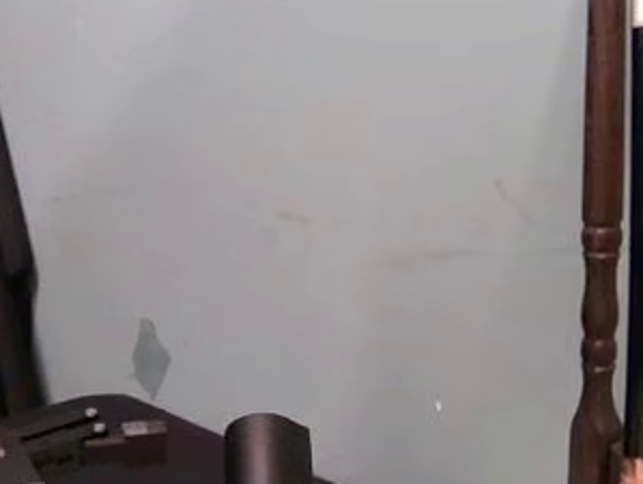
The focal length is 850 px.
quick q: the surface at (594, 97) under 20 inches from the cam? Answer yes or no.

yes

depth check: the surface at (205, 231) beyond the surface at (362, 418)? Answer yes or no.

yes

Could you check if the surface at (246, 407) is closer to the camera than 60 inches? Answer yes or no.

yes

which is deeper the surface at (474, 233) or the surface at (340, 343)

the surface at (340, 343)

Where along the depth axis is the surface at (209, 319), counting from the camera? Use inches.

26.7 inches

What's the distance between the surface at (474, 233) and the surface at (362, 418)? Use inches.

6.3 inches

